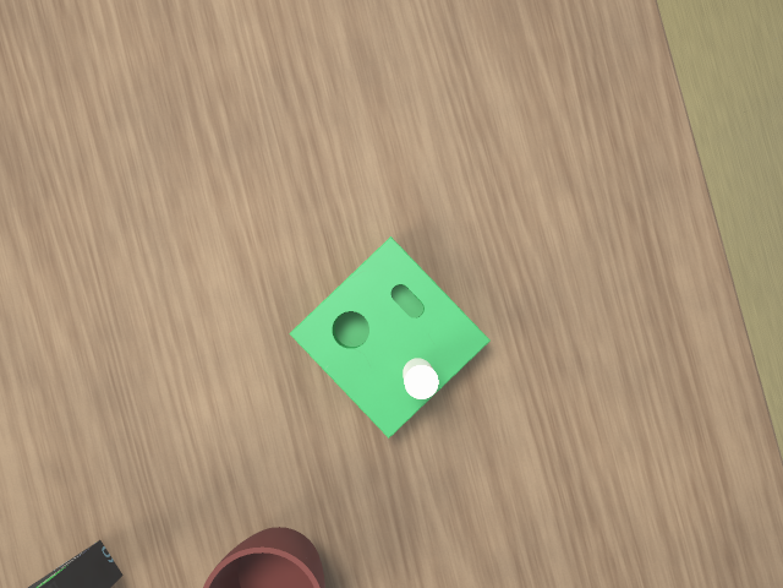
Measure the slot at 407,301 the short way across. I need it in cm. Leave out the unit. 1
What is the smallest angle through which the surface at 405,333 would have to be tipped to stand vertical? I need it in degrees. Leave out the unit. 90
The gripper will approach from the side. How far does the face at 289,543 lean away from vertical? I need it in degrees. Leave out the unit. 6
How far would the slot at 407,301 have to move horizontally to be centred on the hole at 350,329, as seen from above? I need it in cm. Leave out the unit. 3
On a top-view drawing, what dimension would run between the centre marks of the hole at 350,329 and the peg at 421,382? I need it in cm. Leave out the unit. 4
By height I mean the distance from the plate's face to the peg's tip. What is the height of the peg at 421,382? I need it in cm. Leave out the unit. 3
